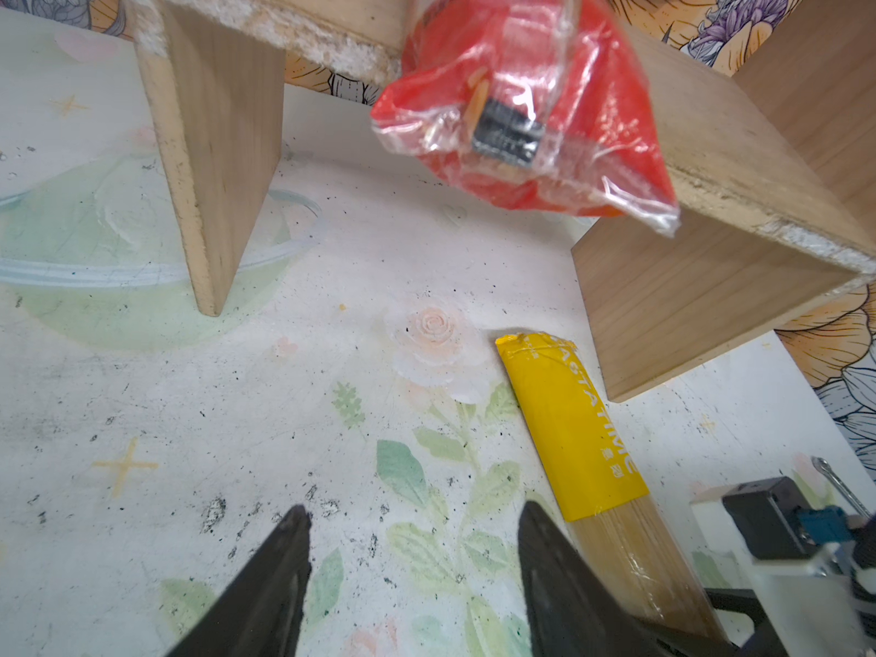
Q: Now find how far the red-ended spaghetti pack near <519, 108> is from the yellow pack near <588, 464>. Roughly is fine. Tell me briefly.
A: Around 290 millimeters, point to point.
Q: Is the breadth of the yellow pack near <588, 464> smaller than 30 millimeters?
A: No
Q: Of the red-ended spaghetti pack near <519, 108> and the yellow pack near <588, 464>, which is a longer way from the camera? Tell me briefly.
A: Looks like the yellow pack.
